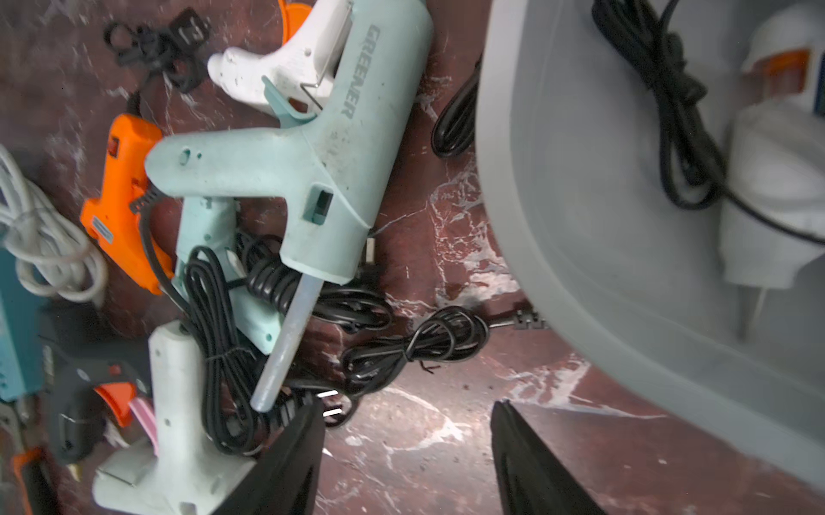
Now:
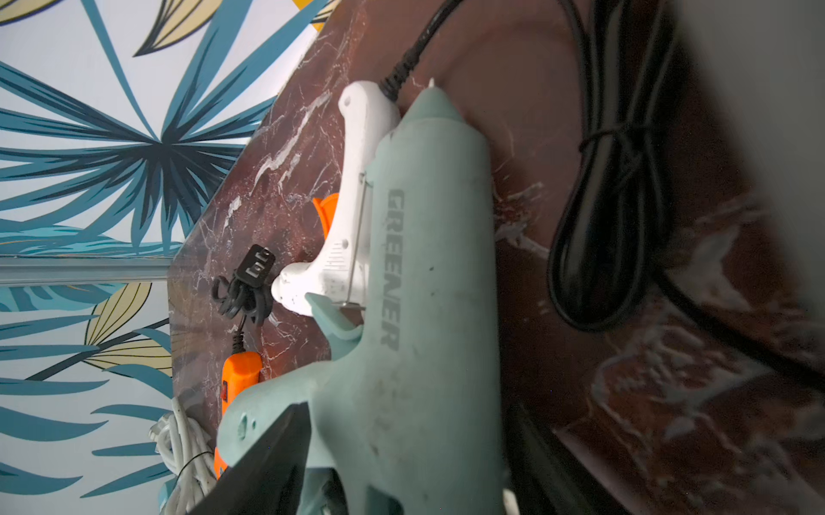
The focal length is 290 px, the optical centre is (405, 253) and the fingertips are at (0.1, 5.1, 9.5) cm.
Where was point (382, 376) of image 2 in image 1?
[338, 129]
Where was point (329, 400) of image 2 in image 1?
[287, 144]
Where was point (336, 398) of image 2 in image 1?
[293, 144]
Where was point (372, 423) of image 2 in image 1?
[325, 152]
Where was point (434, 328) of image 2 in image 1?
[374, 116]
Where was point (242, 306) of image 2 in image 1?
[165, 65]
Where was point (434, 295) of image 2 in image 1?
[379, 99]
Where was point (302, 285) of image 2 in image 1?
[250, 71]
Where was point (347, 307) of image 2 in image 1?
[297, 101]
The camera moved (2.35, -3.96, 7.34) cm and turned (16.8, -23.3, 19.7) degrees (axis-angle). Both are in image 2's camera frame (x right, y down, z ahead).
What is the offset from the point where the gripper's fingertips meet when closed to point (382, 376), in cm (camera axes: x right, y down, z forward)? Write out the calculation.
In image 1: (338, 129)
Lens distortion: small, but non-square pixels can throw off triangulation
Estimated depth ~ 7.8 cm
Right of the camera ~ -0.6 cm
Down from the camera ~ 3.1 cm
Offset = (right, down, depth) - fingertips = (-0.6, 3.1, 7.8) - (0.1, 5.1, 9.5) = (-0.7, -2.0, -1.7) cm
Between the fingers? no
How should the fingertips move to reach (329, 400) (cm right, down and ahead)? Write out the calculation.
In image 1: (287, 144)
Lens distortion: small, but non-square pixels can throw off triangulation
Estimated depth ~ 9.4 cm
Right of the camera ~ -2.4 cm
Down from the camera ~ 4.4 cm
Offset = (right, down, depth) - fingertips = (-2.4, 4.4, 9.4) - (0.1, 5.1, 9.5) = (-2.5, -0.7, -0.1) cm
Between the fingers? maybe
